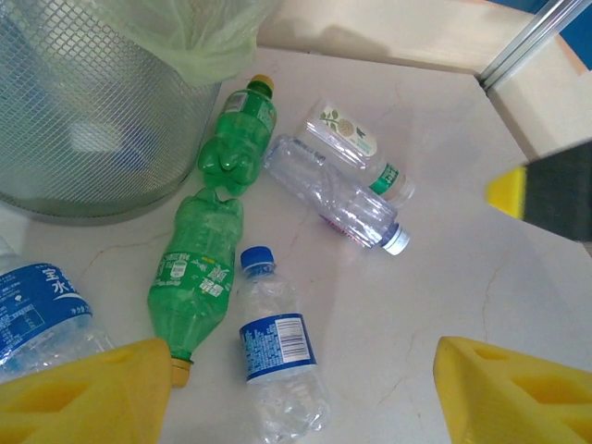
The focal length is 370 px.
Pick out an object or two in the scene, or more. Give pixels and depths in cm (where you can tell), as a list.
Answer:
- crushed green bottle (217,223): 31.1 cm
- clear blue-capped bottle (276,346)

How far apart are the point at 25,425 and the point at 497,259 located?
0.547 m

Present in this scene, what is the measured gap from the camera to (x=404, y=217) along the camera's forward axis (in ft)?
1.547

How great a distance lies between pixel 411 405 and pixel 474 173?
0.383m

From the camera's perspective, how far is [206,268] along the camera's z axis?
0.278 m

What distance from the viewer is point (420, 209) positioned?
0.490m

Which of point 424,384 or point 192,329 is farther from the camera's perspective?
point 424,384

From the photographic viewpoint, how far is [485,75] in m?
0.775

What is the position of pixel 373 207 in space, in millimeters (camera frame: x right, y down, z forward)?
(82, -15, 392)

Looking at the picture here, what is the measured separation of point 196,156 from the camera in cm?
36.2

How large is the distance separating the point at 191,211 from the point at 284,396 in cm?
16.6

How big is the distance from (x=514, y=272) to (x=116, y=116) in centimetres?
51.6

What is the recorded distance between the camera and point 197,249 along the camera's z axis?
0.286 metres

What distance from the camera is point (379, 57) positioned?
0.656m

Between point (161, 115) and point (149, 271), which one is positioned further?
point (149, 271)

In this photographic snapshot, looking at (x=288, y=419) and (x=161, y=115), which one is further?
(x=288, y=419)

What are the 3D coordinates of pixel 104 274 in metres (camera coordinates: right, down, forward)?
(-0.163, 0.045, 0.306)

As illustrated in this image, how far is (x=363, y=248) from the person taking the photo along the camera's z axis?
42.2cm
